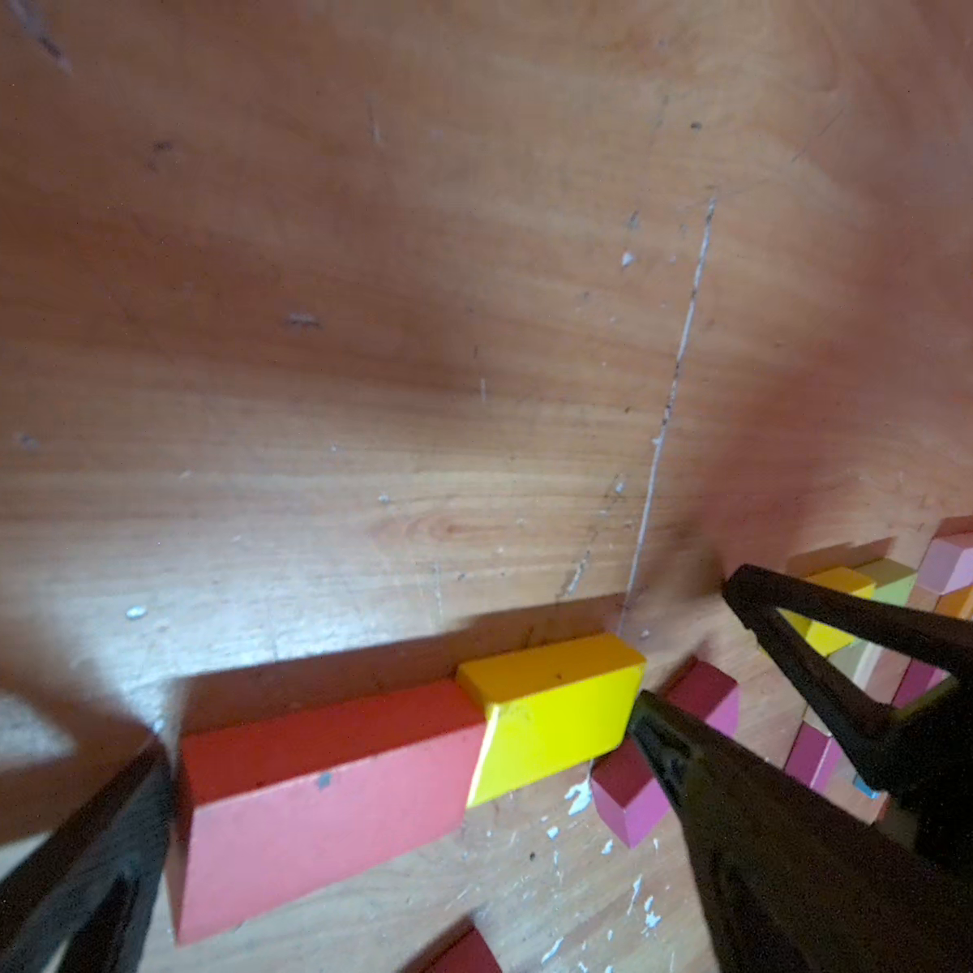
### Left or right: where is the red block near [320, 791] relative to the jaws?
Left, as far as I can tell.

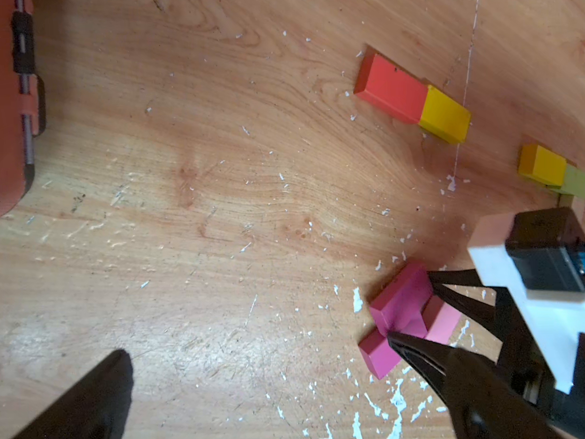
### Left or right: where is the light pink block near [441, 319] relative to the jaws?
Right, as far as I can tell.

